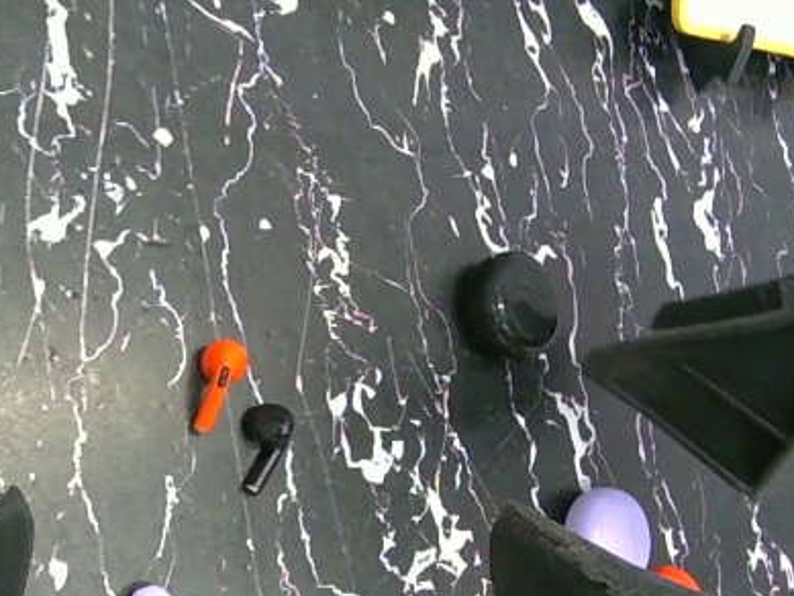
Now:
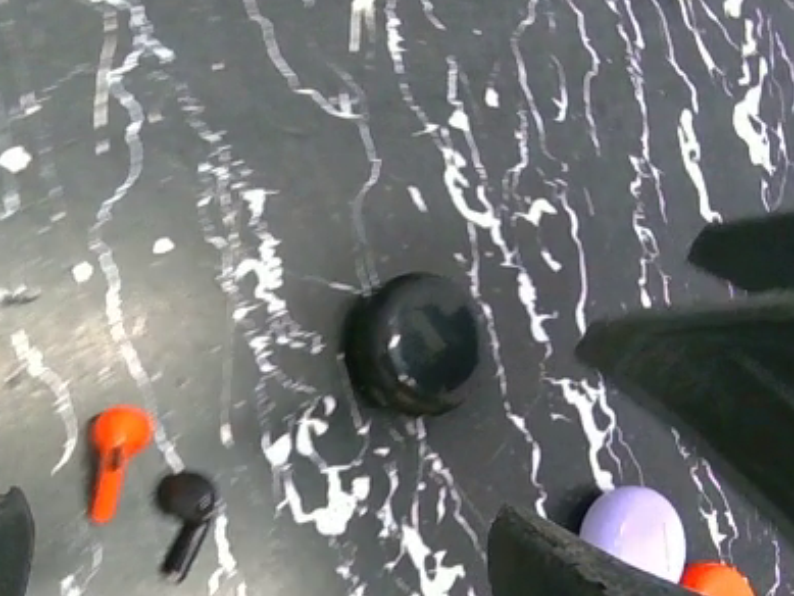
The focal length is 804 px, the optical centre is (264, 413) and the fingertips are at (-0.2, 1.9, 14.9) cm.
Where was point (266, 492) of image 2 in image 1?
[326, 437]
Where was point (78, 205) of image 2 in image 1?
[205, 180]
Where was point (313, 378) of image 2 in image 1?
[367, 352]
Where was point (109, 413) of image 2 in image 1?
[217, 344]
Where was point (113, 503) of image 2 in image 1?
[212, 418]
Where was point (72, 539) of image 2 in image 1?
[176, 445]
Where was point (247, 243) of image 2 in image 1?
[326, 235]
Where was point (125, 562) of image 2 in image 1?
[214, 472]
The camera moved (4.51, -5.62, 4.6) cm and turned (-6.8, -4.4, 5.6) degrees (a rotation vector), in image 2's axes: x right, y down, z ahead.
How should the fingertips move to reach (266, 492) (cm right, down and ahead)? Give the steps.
In image 1: (326, 437)
Lens distortion: small
Without the rotation = (326, 437) rotated by (6.8, 4.4, -5.6) degrees = (386, 332)
Parallax in y = 332 - 492 = -160 px
Pixels from centre = 332 - 413 = -81 px
Depth = (focal length · move down - pixels from centre · move ahead) / parallax = (804 · (-5.62) - (-81) · 4.6) / (-160) = (-4518.48 - (-372.6)) / (-160) = -4145.88 / (-160) = 25.9 cm
Right of the camera = (x - centre x) · depth / focal length = (266 - 264) · 25.9 / 804 = 0.1 cm
Down from the camera = (y - centre y) · depth / focal length = (492 - 413) · 25.9 / 804 = 2.5 cm
Offset = (right, down, depth) - fingertips = (0.1, 2.5, 25.9) - (-0.2, 1.9, 14.9) = (0.3, 0.6, 11.0) cm
Between the fingers? no
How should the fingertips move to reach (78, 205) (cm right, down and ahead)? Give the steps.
In image 1: (205, 180)
Lens distortion: small
Without the rotation = (205, 180) rotated by (6.8, 4.4, -5.6) degrees = (238, 78)
Parallax in x = 238 - 78 = 160 px
Pixels from centre = 238 - 264 = -26 px
Depth = (focal length · move right - pixels from centre · move ahead) / parallax = (804 · 4.51 - (-26) · 4.6) / 160 = (3626.04 - (-119.6)) / 160 = 3745.64 / 160 = 23.4 cm
Right of the camera = (x - centre x) · depth / focal length = (78 - 264) · 23.4 / 804 = -5.4 cm
Down from the camera = (y - centre y) · depth / focal length = (205 - 413) · 23.4 / 804 = -6.1 cm
Offset = (right, down, depth) - fingertips = (-5.4, -6.1, 23.4) - (-0.2, 1.9, 14.9) = (-5.2, -8.0, 8.5) cm
Between the fingers? no
